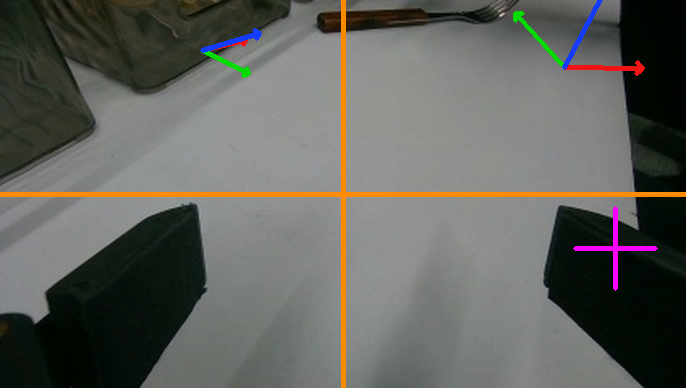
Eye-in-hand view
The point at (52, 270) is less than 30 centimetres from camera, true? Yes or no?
Yes
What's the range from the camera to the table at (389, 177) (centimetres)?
18.5 centimetres
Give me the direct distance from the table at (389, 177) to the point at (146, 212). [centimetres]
11.6 centimetres
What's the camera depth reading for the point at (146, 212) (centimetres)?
15.2 centimetres
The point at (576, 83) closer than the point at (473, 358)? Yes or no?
No
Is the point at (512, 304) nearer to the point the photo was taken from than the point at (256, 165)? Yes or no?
Yes
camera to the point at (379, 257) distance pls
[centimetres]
15.3 centimetres
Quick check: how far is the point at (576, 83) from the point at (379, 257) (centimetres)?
24.2 centimetres
